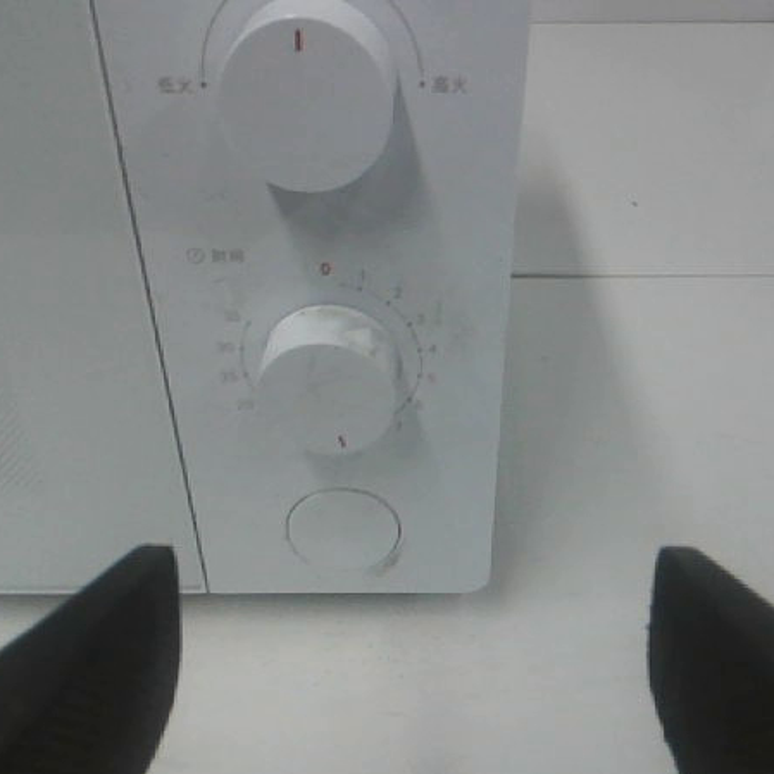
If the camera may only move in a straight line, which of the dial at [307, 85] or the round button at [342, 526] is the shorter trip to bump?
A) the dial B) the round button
A)
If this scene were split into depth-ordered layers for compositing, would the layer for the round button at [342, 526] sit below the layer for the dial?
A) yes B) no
A)
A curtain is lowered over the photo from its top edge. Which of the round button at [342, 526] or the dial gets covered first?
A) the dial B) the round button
A)
